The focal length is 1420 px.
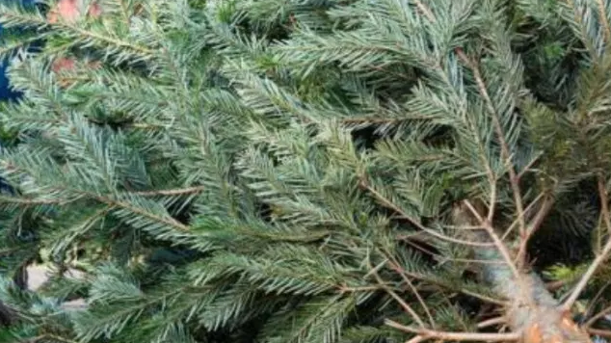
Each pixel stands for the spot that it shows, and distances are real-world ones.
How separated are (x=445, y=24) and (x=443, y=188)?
1.03ft

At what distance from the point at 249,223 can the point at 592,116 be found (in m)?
0.66

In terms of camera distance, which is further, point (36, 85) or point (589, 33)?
point (36, 85)

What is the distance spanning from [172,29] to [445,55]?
0.66 meters

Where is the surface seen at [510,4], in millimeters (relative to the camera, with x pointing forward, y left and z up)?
(2777, -396, 324)

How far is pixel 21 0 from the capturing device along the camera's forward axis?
11.0 feet

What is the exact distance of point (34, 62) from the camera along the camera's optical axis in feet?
9.97

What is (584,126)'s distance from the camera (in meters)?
2.52

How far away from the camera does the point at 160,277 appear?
9.70 feet

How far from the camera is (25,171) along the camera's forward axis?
2.94 meters

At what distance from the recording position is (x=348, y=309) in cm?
272

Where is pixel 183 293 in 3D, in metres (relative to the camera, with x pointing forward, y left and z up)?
(2.82, 0.24, -0.24)

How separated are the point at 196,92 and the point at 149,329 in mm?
483

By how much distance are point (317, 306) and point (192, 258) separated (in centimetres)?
35

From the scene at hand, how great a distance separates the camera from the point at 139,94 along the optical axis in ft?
9.46

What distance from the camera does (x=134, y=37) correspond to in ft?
9.89

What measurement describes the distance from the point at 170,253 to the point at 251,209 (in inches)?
12.5

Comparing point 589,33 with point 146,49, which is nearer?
point 589,33

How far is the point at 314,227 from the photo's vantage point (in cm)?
269

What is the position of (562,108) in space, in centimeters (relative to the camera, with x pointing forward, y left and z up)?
(274, -49, 12)
